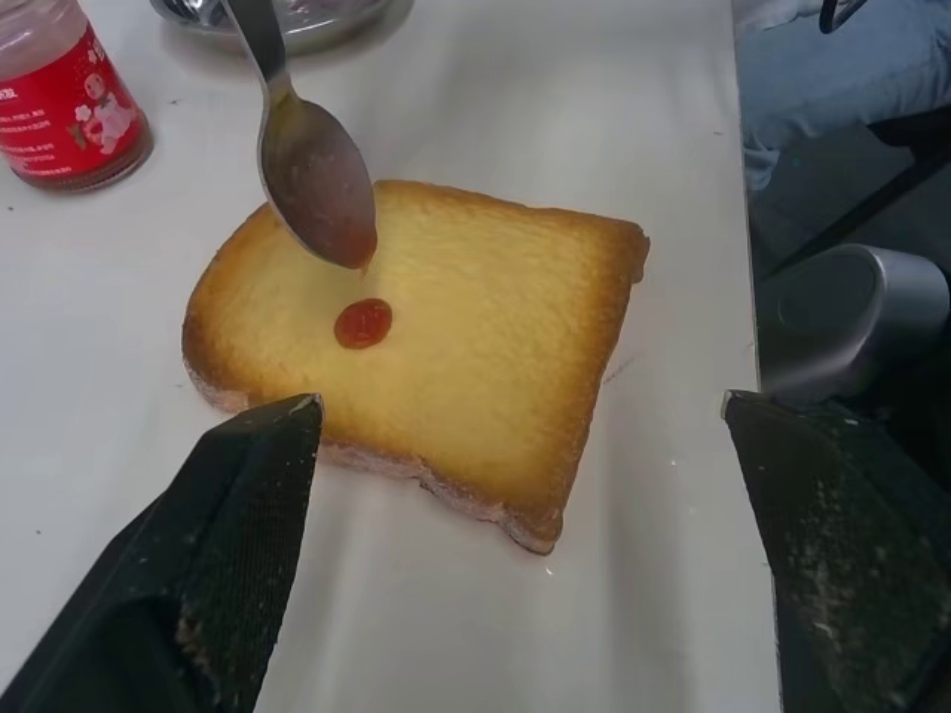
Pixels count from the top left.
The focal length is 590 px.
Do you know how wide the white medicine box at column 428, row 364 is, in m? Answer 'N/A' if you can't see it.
N/A

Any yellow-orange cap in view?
no

